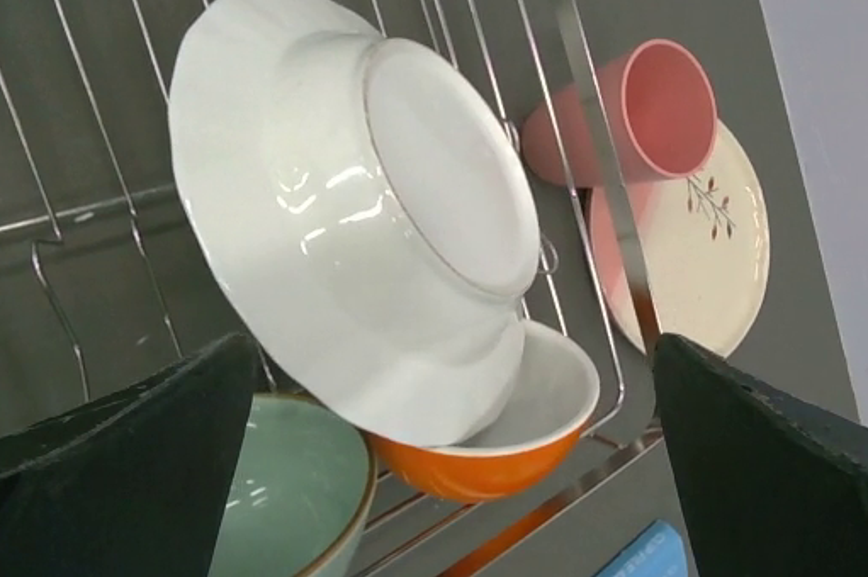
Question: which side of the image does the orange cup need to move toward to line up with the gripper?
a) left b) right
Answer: a

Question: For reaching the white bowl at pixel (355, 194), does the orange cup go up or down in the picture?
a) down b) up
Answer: b

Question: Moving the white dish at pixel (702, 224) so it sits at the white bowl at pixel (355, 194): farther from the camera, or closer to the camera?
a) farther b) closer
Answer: b

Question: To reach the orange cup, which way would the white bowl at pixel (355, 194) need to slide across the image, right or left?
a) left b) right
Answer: b

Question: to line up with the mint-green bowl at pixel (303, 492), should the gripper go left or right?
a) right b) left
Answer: b

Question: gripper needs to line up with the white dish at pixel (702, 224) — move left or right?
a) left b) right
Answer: b

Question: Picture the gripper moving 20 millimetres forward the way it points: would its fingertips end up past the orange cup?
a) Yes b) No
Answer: b

